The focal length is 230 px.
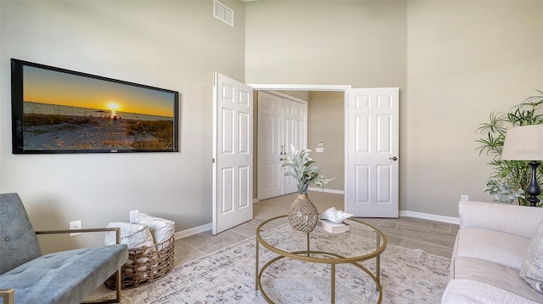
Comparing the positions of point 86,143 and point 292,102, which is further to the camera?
point 292,102

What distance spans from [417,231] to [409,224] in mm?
278

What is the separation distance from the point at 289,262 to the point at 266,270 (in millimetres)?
238

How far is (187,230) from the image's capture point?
106 inches

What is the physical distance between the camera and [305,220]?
1.59 metres

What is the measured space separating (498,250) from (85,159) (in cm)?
296

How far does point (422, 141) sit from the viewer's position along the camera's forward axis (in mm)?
3395

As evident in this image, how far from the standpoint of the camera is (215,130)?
2.71 meters

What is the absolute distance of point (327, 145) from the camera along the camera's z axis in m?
5.73

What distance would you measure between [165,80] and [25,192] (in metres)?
1.50

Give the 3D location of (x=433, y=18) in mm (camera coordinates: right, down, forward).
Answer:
(2324, -1912, 3277)

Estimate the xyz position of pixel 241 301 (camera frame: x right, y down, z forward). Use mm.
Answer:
(-200, 996, 1524)

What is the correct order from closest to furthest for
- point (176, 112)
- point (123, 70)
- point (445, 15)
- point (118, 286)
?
point (118, 286) < point (123, 70) < point (176, 112) < point (445, 15)

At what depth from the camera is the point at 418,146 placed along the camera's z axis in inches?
135

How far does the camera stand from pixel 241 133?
3.11 m

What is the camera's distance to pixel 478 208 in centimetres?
163

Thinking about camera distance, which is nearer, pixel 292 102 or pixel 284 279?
pixel 284 279

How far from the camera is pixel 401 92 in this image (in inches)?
137

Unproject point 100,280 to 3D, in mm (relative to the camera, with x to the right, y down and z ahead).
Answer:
(-929, 699, 1245)

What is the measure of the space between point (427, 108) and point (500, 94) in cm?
77

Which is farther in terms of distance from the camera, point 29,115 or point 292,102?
point 292,102

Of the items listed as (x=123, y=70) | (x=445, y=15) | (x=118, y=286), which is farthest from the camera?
(x=445, y=15)

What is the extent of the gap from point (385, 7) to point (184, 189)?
12.6ft
